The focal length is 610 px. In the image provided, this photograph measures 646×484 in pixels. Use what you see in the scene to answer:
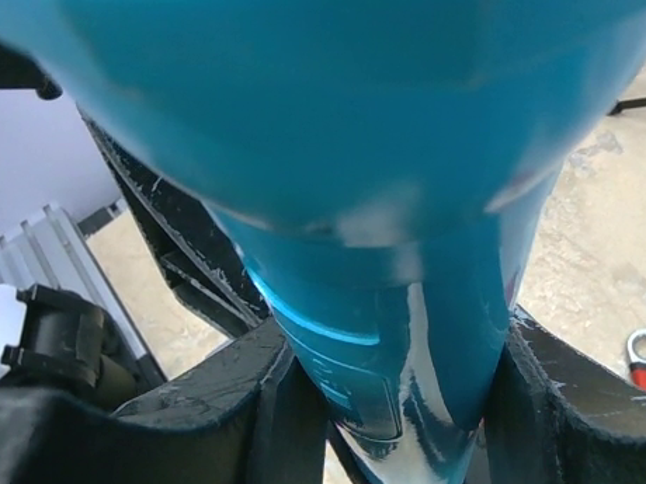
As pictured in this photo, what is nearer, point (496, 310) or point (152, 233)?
point (496, 310)

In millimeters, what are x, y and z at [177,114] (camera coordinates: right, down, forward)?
(-10, -9, 44)

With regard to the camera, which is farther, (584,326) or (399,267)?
(584,326)

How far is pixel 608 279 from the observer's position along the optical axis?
0.482 metres

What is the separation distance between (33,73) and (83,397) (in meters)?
0.310

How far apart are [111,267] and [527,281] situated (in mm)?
437

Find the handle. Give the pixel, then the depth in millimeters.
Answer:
[395,337], 75 millimeters

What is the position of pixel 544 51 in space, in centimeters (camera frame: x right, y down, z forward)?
(1.5, -1.3, 4.0)

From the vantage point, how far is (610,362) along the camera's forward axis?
1.466 ft

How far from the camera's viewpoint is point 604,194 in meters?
0.527

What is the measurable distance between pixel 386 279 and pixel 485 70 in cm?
2.8

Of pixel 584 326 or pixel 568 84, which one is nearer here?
pixel 568 84

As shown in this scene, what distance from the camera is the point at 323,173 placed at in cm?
4.7

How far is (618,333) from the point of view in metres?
0.456

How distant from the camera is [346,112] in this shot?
4.2 cm

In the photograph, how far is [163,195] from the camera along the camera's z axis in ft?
0.577

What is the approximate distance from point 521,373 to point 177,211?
0.119 m

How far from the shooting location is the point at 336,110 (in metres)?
0.042
